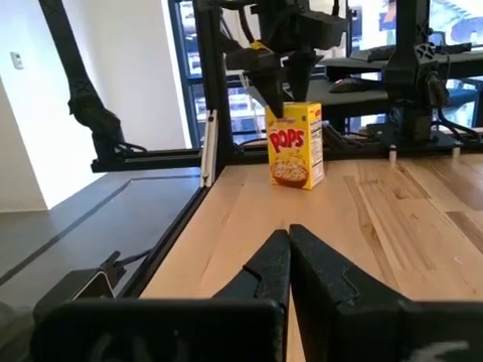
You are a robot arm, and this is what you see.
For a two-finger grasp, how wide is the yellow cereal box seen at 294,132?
3.2 inches

